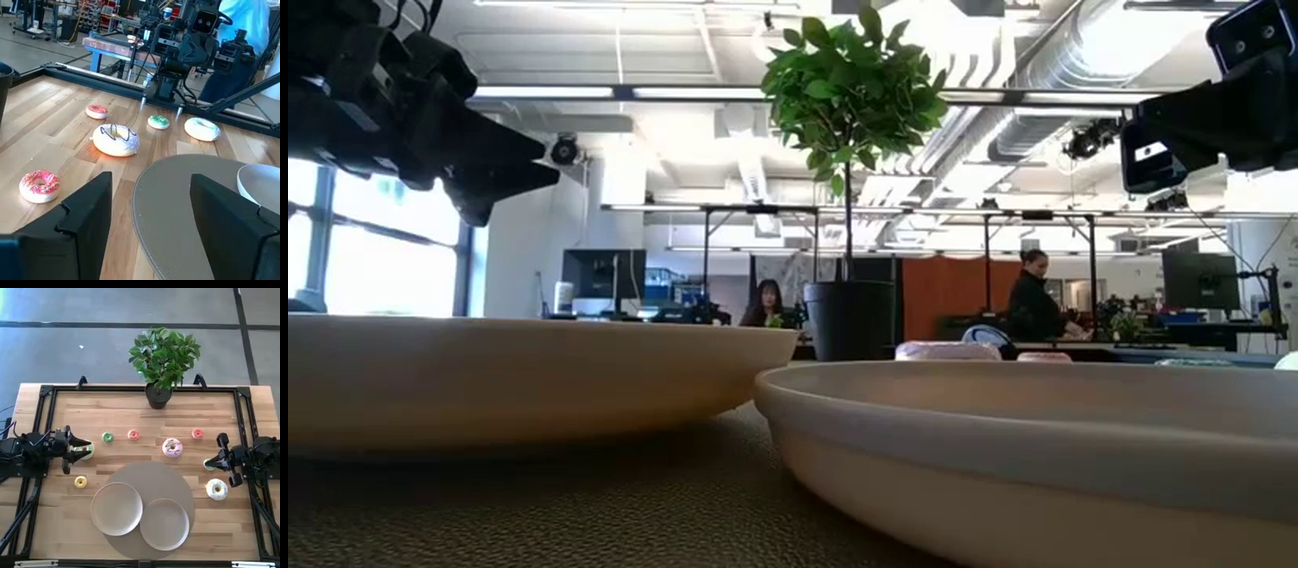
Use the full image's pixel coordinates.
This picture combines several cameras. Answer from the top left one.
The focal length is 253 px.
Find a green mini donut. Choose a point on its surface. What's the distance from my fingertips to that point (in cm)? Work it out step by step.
Where the fingertips would meet: at (157, 187), depth ≈ 11.0 cm
Green mini donut: at (159, 121), depth ≈ 59.2 cm
Forward = object depth − fingertip depth = 59.2 − 11.0 = 48.2 cm
Right of the fingertips ≈ 5.0 cm
Down from the fingertips ≈ -7.0 cm
Straight-line distance = √(forward² + right² + down²) = √(48.2² + 5.0² + (-7.0)²) = 49.0 cm
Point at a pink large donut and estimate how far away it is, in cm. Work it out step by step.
Location: (42, 189)
Opposite edges: (19, 186), (58, 186)
Apparent size = 58 − 19 = 39 px
Physical size ≈ 4.5 cm
Depth = focal length × physical size ÷ apparent size = 253 × 4.5 ÷ 39 = 29.2 cm
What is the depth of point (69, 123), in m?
0.509
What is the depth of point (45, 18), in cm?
441.8
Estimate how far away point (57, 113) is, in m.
0.535
